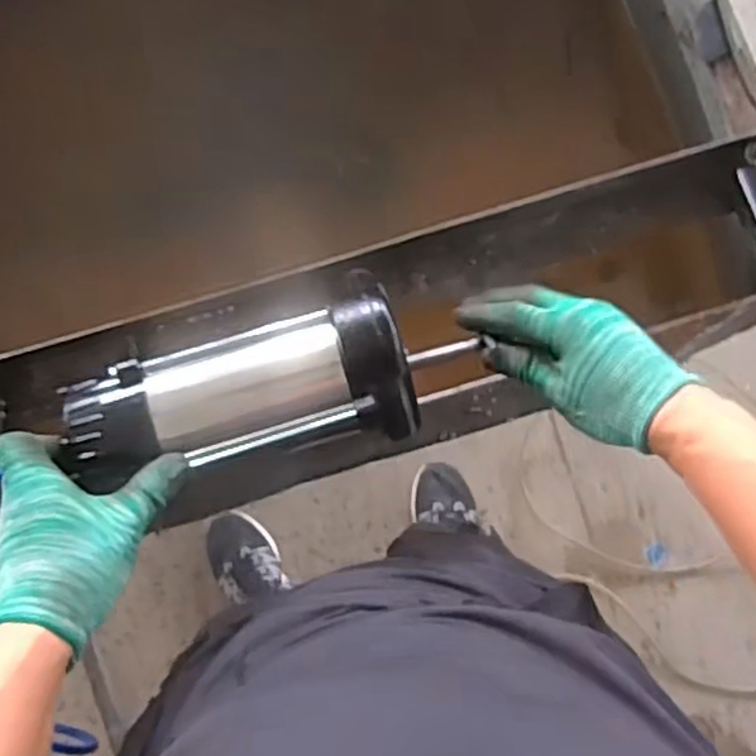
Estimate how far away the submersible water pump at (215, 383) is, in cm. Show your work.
Opposite edges: (62, 414), (406, 353)
Actual size ≈ 22.9 cm
Size in the image = √((406 − 62)² + (414 − 353)²) = 349 px
Focal length ≈ 810 px
Distance from the camera = focal length × actual size / size in the image = 810 × 22.9 / 349 = 53.1 cm
